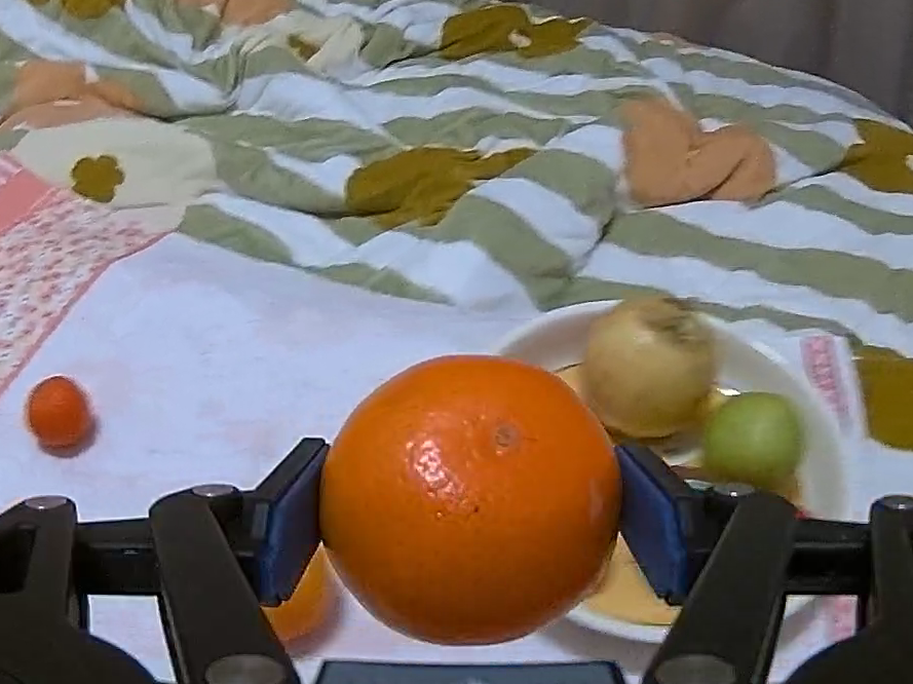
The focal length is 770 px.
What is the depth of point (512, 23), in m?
1.246
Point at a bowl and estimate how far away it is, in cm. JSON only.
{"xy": [832, 431], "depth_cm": 35.4}
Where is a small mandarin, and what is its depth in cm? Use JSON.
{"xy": [59, 409], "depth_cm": 34.5}
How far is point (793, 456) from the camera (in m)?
0.324
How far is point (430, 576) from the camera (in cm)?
11.2
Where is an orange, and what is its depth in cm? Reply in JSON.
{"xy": [470, 498], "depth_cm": 11.3}
